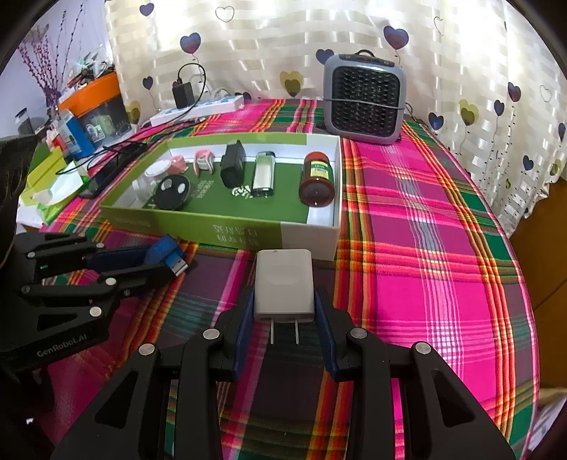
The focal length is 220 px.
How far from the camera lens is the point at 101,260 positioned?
0.380 feet

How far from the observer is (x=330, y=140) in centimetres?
22.4

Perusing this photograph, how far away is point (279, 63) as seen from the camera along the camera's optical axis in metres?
0.405

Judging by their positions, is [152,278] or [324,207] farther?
[324,207]

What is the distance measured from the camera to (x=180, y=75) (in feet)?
1.446

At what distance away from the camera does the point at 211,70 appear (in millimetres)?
428

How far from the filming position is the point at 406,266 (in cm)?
14.7

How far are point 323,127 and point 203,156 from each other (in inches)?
7.85

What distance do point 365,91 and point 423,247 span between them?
0.700ft

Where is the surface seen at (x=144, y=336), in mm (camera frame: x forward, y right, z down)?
(121, -98, 71)

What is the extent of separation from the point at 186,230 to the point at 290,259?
0.298 feet

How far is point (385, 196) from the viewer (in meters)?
0.199

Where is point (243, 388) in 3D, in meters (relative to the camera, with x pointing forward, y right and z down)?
(0.102, -0.022, 0.087)

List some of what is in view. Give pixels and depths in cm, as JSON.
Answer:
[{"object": "black grille", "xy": [365, 99], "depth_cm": 23.3}, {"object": "black adapter", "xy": [182, 94], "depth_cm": 41.3}]

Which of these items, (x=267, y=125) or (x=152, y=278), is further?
(x=267, y=125)

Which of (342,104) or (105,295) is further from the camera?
(342,104)

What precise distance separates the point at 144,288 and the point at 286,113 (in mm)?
411

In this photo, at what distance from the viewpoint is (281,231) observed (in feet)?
0.462
